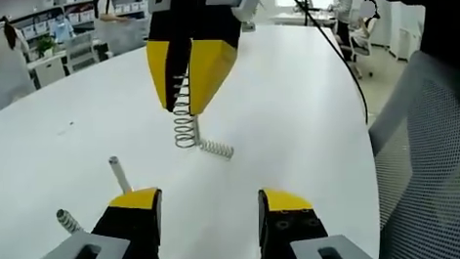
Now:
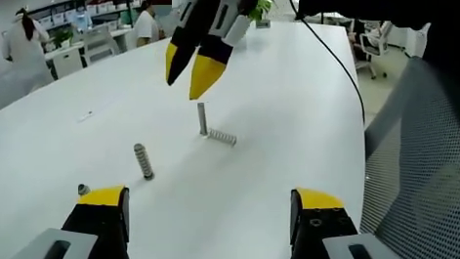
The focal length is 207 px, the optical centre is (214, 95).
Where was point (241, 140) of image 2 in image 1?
[238, 151]
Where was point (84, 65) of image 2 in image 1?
[67, 74]
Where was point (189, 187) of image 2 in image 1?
[186, 208]
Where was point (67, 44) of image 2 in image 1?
[50, 53]
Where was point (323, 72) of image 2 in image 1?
[316, 74]
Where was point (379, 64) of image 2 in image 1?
[365, 65]
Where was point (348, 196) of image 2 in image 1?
[361, 204]
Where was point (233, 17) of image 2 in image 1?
moved
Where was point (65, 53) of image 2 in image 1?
[48, 62]
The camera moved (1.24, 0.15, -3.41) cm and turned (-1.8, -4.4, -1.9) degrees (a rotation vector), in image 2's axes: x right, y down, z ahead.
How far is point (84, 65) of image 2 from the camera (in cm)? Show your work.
Same point in image 1: (67, 74)
Lens distortion: too large to triangulate
Depth ≈ 254.9 cm
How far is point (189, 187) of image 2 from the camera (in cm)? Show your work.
Same point in image 1: (186, 208)
Lens distortion: too large to triangulate
Depth ≈ 24.9 cm
